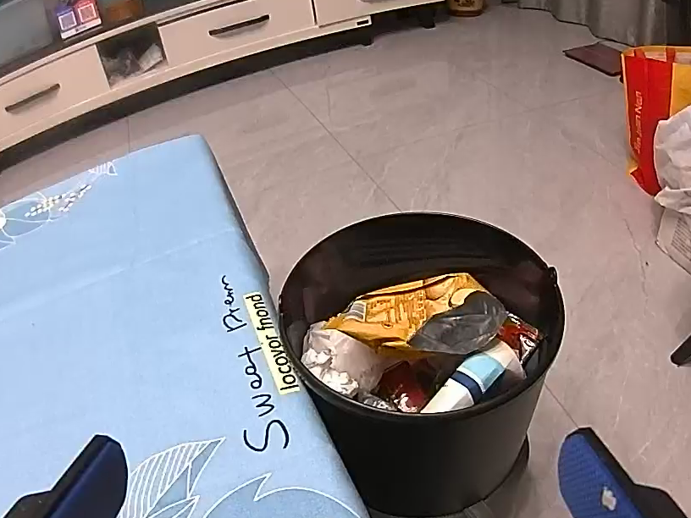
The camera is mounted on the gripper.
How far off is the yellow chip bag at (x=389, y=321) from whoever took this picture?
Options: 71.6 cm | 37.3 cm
37.3 cm
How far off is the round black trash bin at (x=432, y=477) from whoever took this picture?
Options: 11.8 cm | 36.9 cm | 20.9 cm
36.9 cm
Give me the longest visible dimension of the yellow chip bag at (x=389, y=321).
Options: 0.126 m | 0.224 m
0.126 m
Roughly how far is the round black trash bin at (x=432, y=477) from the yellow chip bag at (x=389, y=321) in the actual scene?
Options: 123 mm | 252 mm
123 mm
